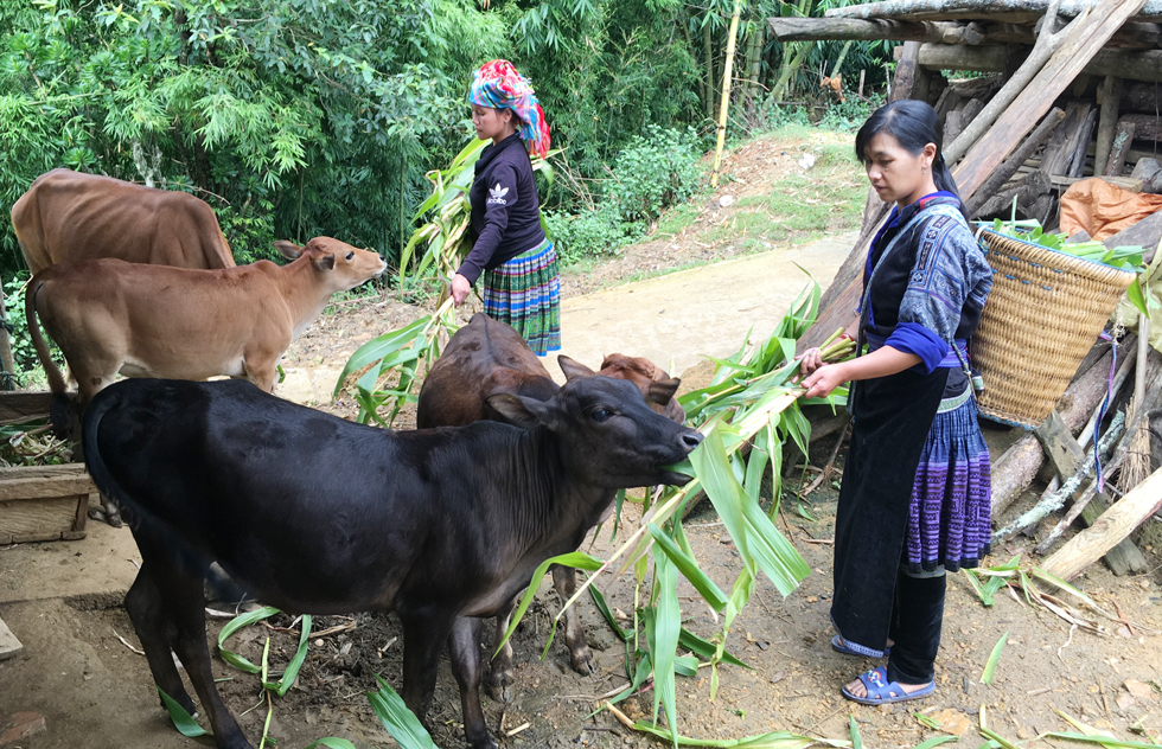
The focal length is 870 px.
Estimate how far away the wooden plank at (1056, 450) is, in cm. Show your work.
Endpoints: (1044, 420), (1076, 471)
True size ≈ 32.0 cm
Size in the image = √((1076 - 1044)² + (471 - 420)²) = 60 px
Distance from the camera = focal length × true size / size in the image = 870 × 32.0 / 60 = 464.0 cm
